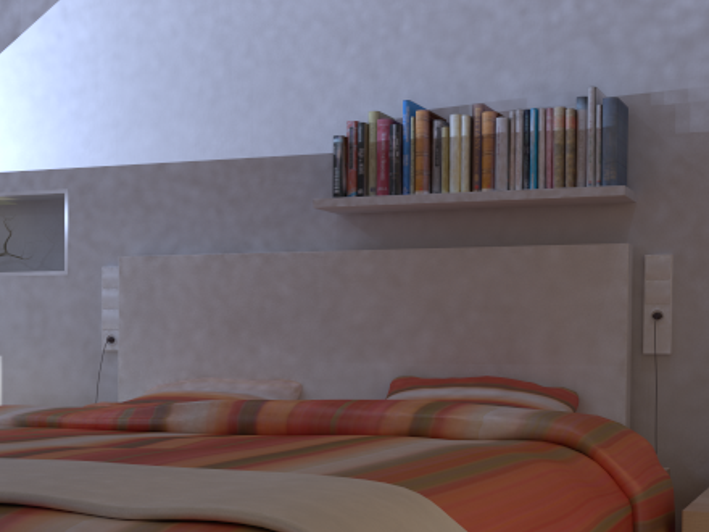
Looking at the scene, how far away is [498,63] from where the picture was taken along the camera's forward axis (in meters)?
4.47

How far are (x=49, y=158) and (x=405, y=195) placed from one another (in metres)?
1.39

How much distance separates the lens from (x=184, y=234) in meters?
4.78

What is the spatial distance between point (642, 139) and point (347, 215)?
0.92 meters

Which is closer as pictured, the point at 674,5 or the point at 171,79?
the point at 674,5

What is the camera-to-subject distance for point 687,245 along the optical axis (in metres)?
4.26

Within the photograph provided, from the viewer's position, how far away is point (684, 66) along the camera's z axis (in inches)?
169

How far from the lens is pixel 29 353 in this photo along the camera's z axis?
4.95 meters

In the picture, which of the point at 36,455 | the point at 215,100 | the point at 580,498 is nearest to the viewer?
the point at 36,455

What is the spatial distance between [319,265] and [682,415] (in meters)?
1.17

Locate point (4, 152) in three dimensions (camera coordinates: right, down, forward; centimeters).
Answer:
(-124, -41, 502)

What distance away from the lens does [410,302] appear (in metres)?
4.41

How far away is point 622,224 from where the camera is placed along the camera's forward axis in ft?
14.2

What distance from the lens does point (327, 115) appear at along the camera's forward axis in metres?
4.64

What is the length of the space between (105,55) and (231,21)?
1.55ft

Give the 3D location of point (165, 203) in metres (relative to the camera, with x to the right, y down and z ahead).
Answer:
(-0.64, -0.21, 4.81)

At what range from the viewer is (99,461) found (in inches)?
94.4

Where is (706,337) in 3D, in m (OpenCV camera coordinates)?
(1.00, 0.21, 4.23)

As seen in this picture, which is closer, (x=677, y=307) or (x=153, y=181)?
(x=677, y=307)

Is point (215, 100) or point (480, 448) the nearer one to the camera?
point (480, 448)

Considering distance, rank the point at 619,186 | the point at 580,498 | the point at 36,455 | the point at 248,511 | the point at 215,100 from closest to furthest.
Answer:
the point at 248,511, the point at 36,455, the point at 580,498, the point at 619,186, the point at 215,100

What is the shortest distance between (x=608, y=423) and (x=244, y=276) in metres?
1.56

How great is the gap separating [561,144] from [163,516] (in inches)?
107
